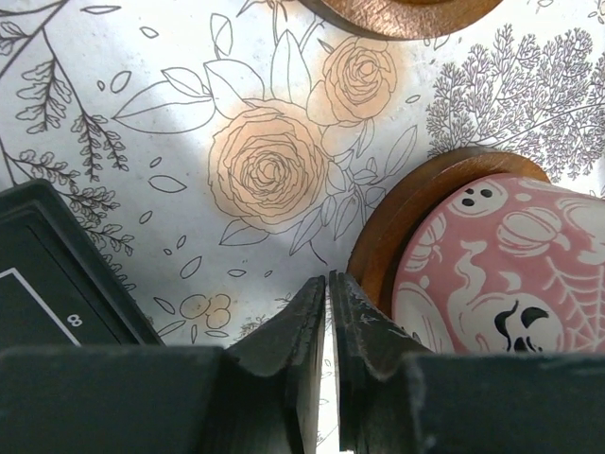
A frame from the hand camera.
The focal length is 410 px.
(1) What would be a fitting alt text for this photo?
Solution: A dark gripper reaches over a patterned tabletop holding a decorated pink object, round wooden pieces and a dark flat item.
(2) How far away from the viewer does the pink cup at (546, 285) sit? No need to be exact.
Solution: The distance between the lens and the pink cup at (546, 285) is 10 centimeters.
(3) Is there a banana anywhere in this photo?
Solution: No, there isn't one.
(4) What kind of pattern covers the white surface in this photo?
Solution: It has outlined flowers, leaves and sprigs, with some of the blooms tinted peach.
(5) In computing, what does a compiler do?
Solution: It translates source code written by programmers into another form, often machine code that a computer can run.
